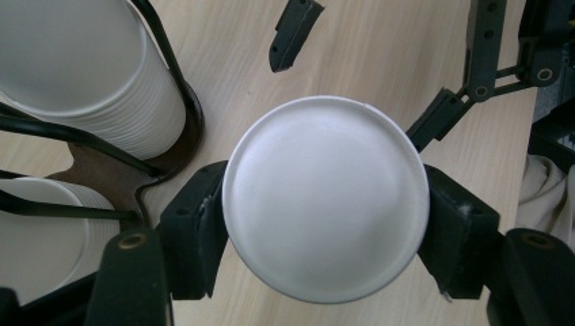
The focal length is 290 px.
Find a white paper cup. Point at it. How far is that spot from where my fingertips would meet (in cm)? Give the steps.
Where the fingertips would meet: at (314, 180), depth ≈ 11.2 cm
White paper cup: at (326, 192), depth ≈ 8.6 cm
Ahead = object depth − fingertip depth = 8.6 − 11.2 = -2.6 cm
Right of the fingertips ≈ 0.1 cm
Down from the fingertips ≈ 0.2 cm
Total distance = √(ahead² + right² + down²) = √((-2.6)² + 0.1² + 0.2²) = 2.6 cm
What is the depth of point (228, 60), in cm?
27.5
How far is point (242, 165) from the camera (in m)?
0.087
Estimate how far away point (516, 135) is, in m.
0.298
